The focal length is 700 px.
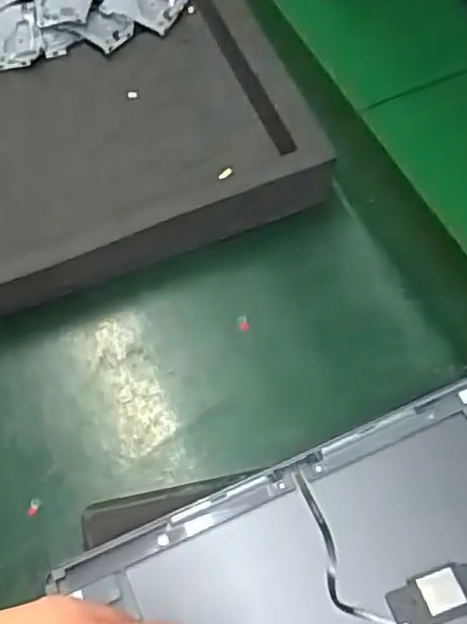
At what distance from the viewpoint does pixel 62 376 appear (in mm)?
371

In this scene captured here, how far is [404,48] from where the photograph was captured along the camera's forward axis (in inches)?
19.46

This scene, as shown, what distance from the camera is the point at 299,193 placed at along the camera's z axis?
0.402m

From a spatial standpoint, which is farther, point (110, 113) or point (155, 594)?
point (110, 113)

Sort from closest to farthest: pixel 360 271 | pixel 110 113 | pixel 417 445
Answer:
pixel 417 445 → pixel 360 271 → pixel 110 113

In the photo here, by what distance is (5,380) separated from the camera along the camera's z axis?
37.0 centimetres

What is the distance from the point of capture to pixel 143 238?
375mm

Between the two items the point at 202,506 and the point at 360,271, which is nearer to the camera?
the point at 202,506

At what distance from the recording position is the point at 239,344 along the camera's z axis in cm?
38.1

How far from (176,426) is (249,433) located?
1.47 inches

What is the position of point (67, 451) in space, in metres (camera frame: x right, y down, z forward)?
(-0.086, 0.071, 0.351)

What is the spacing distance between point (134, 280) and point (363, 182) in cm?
15.0

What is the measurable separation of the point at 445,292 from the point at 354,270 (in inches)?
1.97

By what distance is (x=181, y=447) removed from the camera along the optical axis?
0.354 m

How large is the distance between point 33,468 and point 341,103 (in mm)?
292

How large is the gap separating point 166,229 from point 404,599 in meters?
0.211

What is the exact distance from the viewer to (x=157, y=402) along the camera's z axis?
1.196 feet

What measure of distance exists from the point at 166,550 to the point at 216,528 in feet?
0.082

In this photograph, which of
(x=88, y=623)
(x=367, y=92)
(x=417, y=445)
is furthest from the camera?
(x=367, y=92)

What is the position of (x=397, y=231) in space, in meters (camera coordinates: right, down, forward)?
(0.093, -0.047, 0.416)

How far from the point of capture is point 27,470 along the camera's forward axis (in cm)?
34.7

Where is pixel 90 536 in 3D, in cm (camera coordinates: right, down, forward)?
(-6.7, 10.4, 32.0)
